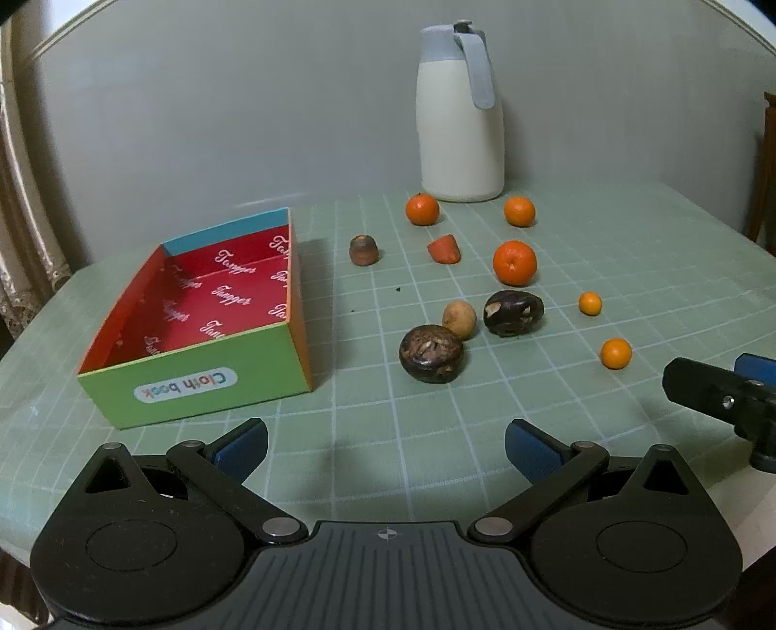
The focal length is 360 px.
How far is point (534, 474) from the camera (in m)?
0.11
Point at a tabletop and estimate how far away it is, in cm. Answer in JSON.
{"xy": [631, 272], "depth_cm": 31.2}
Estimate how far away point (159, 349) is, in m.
0.29
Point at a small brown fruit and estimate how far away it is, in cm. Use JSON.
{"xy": [363, 250], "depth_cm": 36.0}
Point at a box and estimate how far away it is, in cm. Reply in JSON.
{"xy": [193, 378], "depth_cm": 20.5}
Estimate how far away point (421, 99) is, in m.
0.42
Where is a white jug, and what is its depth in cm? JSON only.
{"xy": [461, 126], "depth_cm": 41.7}
